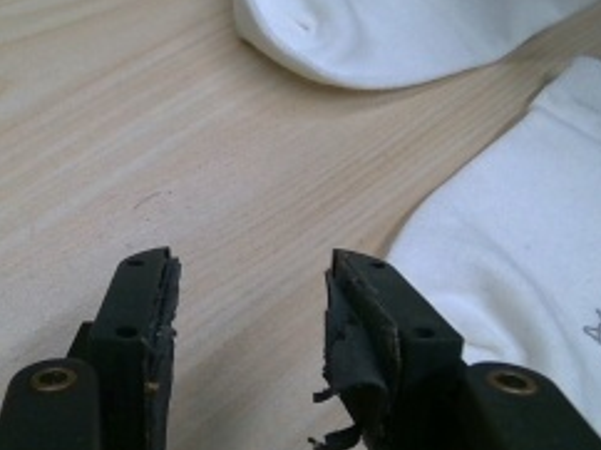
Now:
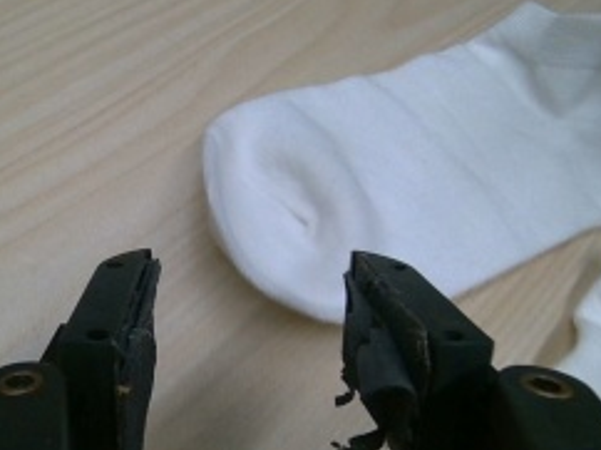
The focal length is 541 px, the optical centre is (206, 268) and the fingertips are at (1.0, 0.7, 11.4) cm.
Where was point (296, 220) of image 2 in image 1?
[300, 26]
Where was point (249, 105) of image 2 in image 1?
out of view
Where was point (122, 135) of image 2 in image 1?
out of view
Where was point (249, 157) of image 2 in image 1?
out of view
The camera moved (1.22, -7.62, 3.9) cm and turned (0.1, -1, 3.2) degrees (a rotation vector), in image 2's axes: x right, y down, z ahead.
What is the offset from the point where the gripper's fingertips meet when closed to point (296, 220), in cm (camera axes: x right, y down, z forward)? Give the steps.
In image 1: (300, 26)
Lens distortion: small
With the camera's turn undone = (300, 26) rotated by (-0.1, 1, -3.2) degrees = (296, 21)
Shift in y = 21 - 220 = -199 px
Pixels from centre = 21 - 268 = -247 px
Depth = (focal length · move down - pixels from centre · move ahead) / shift = (541 · (-7.62) - (-247) · 3.9) / (-199) = (-4122.42 - (-963.3)) / (-199) = -3159.12 / (-199) = 15.9 cm
Right of the camera = (x - centre x) · depth / focal length = (296 - 206) · 15.9 / 541 = 2.6 cm
Down from the camera = (y - centre y) · depth / focal length = (220 - 268) · 15.9 / 541 = -1.4 cm
From the fingertips = (right, down, depth) - fingertips = (2.6, -1.4, 15.9) - (1.0, 0.7, 11.4) = (1.6, -2.1, 4.5) cm
Between the fingers? no
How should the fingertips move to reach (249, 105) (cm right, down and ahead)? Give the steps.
In image 1: out of view, so can't triangulate
Depth ≈ 16.4 cm
Right of the camera = (x - centre x) · depth / focal length = (249 - 206) · 16.4 / 541 = 1.3 cm
Down from the camera = (y - centre y) · depth / focal length = (105 - 268) · 16.4 / 541 = -4.9 cm
From the fingertips = (right, down, depth) - fingertips = (1.3, -4.9, 16.4) - (1.0, 0.7, 11.4) = (0.3, -5.6, 5.0) cm
Between the fingers? no
